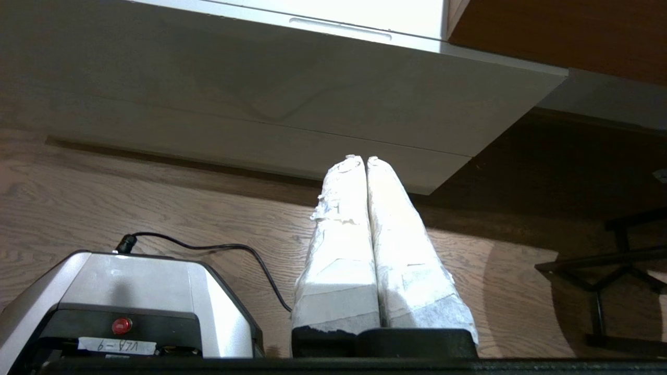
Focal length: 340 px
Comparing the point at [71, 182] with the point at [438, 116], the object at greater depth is the point at [71, 182].
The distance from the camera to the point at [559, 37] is 35 cm.
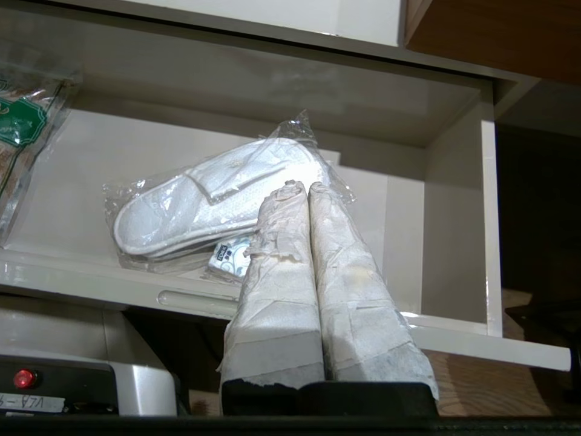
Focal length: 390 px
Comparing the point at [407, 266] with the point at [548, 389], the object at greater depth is the point at [548, 389].
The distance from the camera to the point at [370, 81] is 45 cm.
